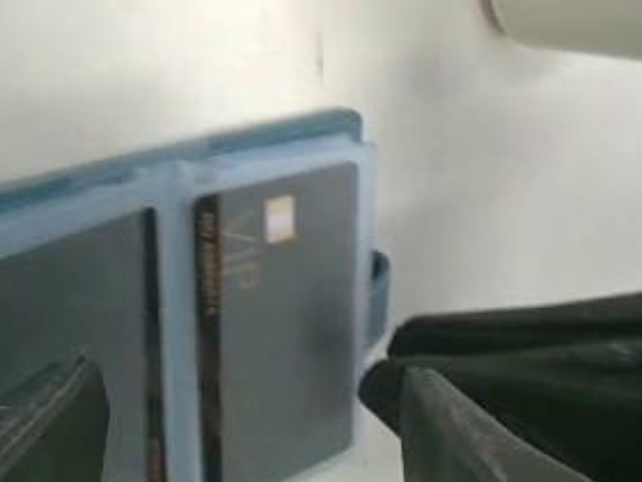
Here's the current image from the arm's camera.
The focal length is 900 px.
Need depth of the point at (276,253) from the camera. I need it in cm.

22.2 cm

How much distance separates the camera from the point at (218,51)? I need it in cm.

20.9 cm

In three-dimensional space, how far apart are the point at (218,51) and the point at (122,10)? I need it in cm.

3.0 cm

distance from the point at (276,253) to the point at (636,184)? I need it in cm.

28.6 cm

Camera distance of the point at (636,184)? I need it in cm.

45.2 cm

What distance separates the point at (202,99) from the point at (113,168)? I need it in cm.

2.9 cm

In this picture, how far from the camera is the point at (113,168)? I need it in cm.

19.2 cm

